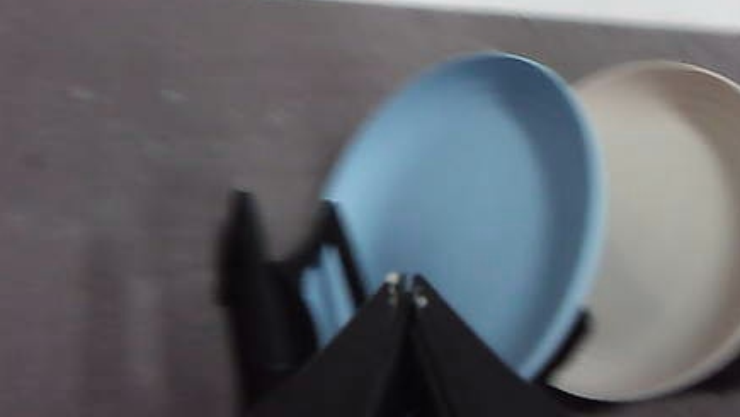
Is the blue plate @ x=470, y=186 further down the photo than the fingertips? No.
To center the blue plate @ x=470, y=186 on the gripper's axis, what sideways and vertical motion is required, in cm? Go 3.6 cm right and 9.9 cm down.
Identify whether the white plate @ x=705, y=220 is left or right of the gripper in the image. Looks like right.
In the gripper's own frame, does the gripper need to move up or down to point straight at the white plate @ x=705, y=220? Shift down.
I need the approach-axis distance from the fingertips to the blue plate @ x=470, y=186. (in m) 0.278 m from the fingertips.
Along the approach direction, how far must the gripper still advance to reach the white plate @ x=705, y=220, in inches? 10.9 in ahead.
